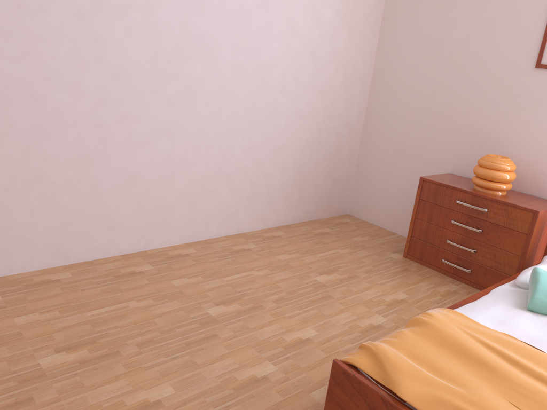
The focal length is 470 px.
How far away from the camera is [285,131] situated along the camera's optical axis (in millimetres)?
3595

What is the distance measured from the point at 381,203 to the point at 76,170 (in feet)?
8.32

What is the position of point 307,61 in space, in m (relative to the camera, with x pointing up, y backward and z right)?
(1.07, -3.53, 0.25)

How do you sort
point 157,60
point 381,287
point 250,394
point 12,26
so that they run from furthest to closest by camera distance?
point 381,287 > point 157,60 > point 12,26 > point 250,394

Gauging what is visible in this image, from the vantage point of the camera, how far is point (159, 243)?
3.15 m

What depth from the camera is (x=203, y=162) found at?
3.18 meters

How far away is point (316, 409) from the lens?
1.85 metres

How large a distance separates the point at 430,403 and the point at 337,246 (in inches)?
83.5

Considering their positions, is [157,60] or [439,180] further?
[439,180]

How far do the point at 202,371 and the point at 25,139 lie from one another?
1.48m

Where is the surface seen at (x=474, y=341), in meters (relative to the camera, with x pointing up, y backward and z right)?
(-0.53, -1.84, 0.78)

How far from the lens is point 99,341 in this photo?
210 centimetres

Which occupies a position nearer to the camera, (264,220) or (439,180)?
(439,180)

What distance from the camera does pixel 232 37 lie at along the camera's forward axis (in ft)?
9.98

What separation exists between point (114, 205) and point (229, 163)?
865mm

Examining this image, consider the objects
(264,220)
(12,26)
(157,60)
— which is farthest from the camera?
(264,220)

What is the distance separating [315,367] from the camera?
2.11 metres

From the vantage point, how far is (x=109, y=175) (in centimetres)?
277

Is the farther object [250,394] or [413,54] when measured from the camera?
[413,54]

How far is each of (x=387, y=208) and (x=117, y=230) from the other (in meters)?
2.28

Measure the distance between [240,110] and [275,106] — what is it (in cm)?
32

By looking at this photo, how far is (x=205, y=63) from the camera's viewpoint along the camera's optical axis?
297cm

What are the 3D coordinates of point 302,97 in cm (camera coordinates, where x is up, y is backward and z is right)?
(82, -360, 22)
